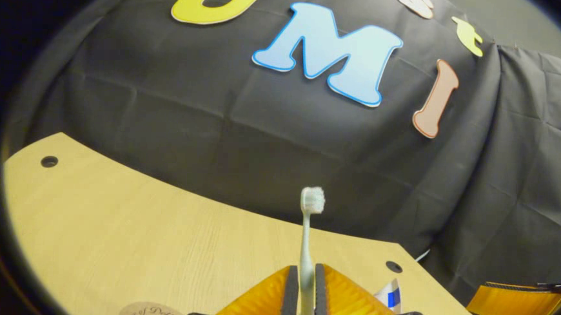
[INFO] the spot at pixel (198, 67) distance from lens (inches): 21.6
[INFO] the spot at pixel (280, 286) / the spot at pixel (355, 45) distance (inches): 27.9
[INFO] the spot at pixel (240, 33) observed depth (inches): 21.2
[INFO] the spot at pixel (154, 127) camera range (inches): 22.2
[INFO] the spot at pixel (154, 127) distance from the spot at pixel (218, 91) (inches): 9.6
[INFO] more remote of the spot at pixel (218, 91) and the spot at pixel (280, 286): spot at pixel (218, 91)
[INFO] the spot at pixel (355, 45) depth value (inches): 21.3
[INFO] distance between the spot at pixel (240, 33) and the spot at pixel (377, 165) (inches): 26.2
